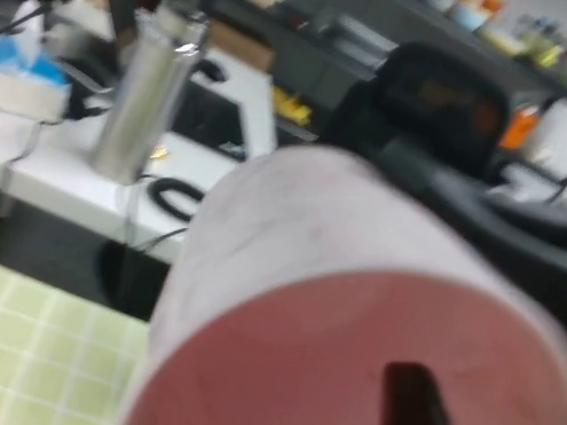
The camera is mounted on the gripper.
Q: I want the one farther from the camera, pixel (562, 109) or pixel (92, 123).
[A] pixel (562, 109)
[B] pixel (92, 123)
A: A
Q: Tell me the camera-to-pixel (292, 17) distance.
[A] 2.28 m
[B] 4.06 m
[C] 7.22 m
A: A
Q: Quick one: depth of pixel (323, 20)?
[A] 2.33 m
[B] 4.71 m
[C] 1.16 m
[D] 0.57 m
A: A
